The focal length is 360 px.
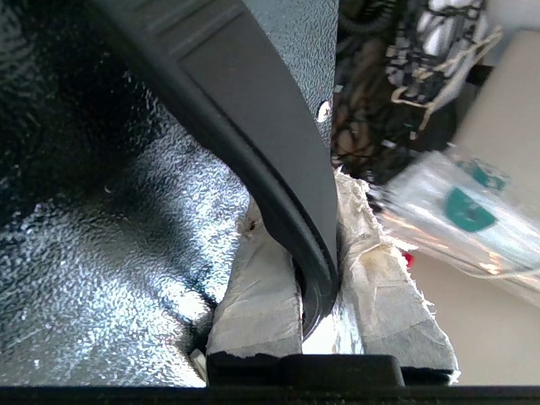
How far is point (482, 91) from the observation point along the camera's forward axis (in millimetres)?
766

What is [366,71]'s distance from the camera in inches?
25.10

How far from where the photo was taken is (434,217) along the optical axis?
596mm

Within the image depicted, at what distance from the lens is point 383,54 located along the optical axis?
0.640 metres

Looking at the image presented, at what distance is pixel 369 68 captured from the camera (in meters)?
0.638

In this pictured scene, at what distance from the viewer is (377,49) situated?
0.630 meters

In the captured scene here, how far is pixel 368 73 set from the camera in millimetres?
642

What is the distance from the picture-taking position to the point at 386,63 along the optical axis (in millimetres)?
651

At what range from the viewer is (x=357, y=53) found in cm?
61.4
